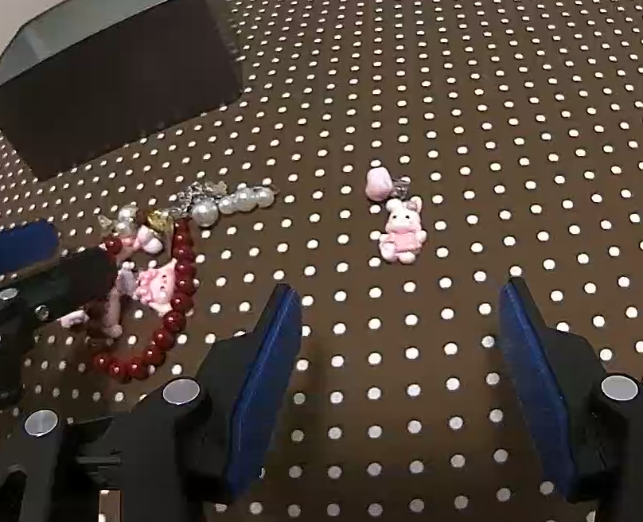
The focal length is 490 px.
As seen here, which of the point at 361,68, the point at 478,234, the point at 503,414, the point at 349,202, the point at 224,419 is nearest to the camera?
the point at 224,419

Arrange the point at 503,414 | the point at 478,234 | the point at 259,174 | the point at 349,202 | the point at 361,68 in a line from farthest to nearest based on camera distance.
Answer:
1. the point at 361,68
2. the point at 259,174
3. the point at 349,202
4. the point at 478,234
5. the point at 503,414

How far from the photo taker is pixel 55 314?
0.481 ft

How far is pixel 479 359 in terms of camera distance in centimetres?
14.2

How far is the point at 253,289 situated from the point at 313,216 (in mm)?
38

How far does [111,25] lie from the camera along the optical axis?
0.658 ft

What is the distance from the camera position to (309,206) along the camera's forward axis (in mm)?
195

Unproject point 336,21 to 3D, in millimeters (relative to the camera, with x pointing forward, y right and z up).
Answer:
(273, 6, 144)

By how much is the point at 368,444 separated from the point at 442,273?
0.06m

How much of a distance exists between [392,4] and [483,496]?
266 millimetres

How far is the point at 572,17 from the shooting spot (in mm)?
220

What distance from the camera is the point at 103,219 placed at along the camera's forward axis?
22.5 cm

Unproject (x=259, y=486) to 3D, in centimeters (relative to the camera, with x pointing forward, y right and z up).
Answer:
(13.9, -2.0, -6.9)

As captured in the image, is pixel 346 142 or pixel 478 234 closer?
pixel 478 234

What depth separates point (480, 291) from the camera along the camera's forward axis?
0.505 ft

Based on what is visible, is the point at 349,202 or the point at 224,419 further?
the point at 349,202

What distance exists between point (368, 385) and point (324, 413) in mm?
16

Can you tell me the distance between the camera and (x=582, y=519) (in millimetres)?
107

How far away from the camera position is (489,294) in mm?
153

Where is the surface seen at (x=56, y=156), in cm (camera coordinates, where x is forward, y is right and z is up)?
(25.3, -15.6, 5.4)

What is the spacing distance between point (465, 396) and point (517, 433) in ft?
0.06

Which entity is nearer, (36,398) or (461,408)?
(461,408)

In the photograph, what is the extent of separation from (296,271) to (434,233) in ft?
0.17
